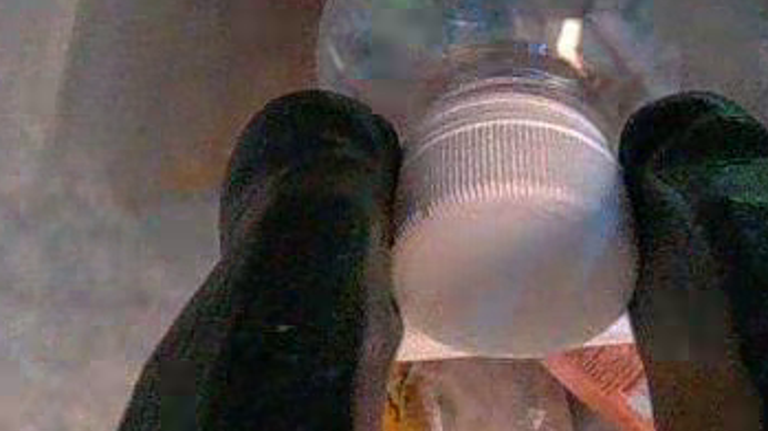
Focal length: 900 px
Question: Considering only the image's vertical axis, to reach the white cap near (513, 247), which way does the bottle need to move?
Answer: down

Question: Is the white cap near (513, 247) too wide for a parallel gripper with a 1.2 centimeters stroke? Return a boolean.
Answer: true

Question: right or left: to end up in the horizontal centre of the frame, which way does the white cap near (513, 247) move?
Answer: left

